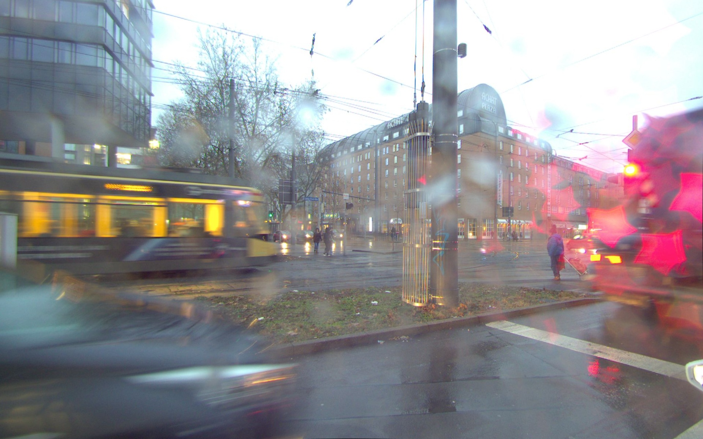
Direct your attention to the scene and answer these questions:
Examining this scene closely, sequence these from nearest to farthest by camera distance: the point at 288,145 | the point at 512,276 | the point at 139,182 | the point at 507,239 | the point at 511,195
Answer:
the point at 139,182 < the point at 512,276 < the point at 288,145 < the point at 507,239 < the point at 511,195

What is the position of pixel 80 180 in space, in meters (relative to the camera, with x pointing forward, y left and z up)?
(10.10, 7.67, 1.13)

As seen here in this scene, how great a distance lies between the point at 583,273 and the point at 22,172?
43.4 ft

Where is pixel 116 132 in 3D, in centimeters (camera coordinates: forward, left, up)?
(3483, 2296, 827)

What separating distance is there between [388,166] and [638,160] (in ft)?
13.9

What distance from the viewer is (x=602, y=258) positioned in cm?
608

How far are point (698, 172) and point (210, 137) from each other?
122 ft

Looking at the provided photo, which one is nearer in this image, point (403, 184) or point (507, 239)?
point (403, 184)

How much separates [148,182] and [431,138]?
351 inches

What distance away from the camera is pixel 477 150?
219ft

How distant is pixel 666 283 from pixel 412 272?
143 inches

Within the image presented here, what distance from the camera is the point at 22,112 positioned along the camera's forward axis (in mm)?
28649

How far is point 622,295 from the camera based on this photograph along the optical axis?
5.67 metres

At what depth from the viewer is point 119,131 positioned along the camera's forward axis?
113 feet

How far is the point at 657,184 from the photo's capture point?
6.11 metres

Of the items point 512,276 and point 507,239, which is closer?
point 512,276

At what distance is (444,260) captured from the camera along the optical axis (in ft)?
20.4

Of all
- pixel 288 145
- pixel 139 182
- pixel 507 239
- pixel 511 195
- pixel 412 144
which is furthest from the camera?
pixel 511 195

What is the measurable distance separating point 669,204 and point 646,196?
1.42ft

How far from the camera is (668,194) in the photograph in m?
6.02

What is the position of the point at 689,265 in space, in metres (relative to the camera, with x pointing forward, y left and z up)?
(5.06, -4.71, -0.58)

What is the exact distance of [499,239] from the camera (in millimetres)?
65791

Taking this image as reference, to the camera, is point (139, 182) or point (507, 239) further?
point (507, 239)
